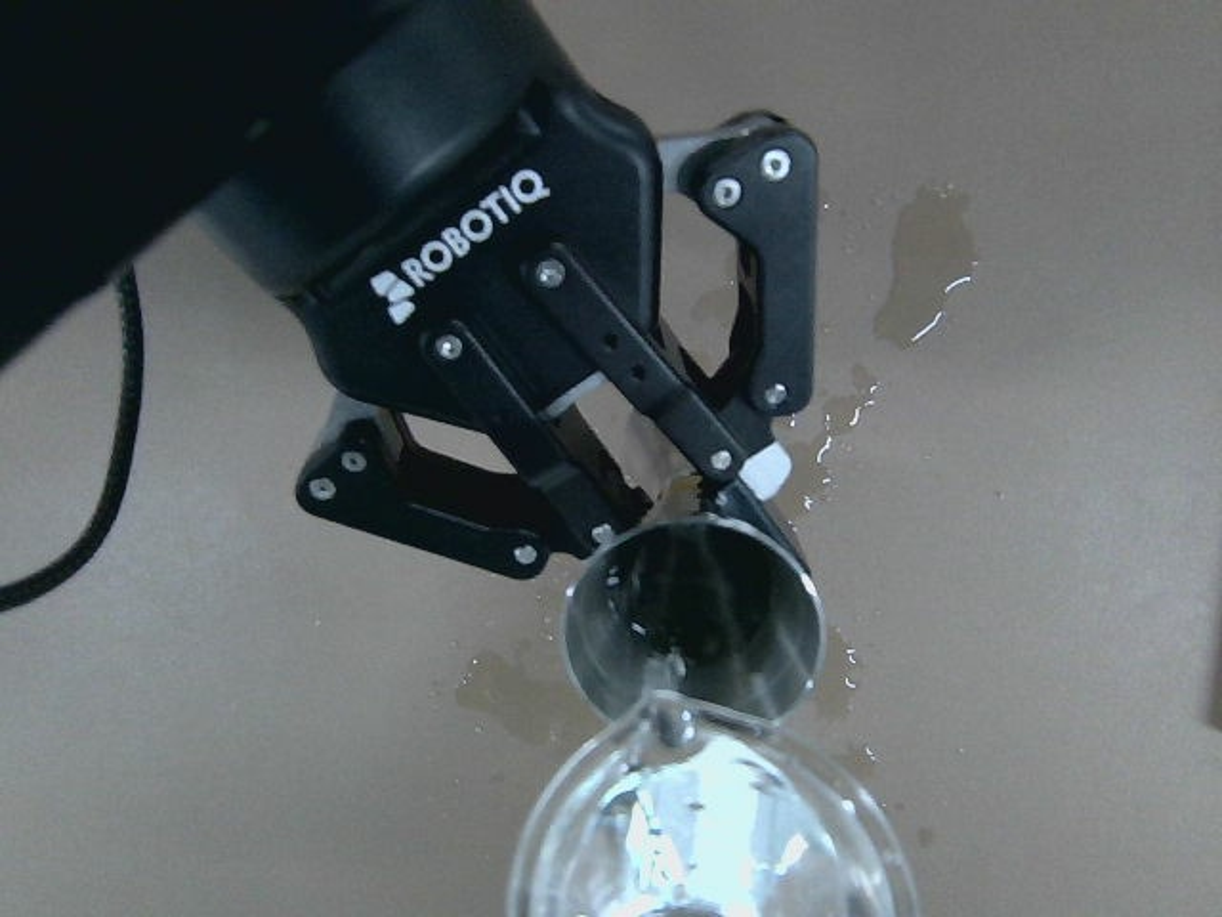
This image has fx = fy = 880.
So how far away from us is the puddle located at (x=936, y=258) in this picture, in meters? Its depth is about 0.344 m.
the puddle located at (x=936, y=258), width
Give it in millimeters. 32 mm, roughly.
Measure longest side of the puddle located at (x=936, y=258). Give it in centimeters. Probably 6.1 cm.
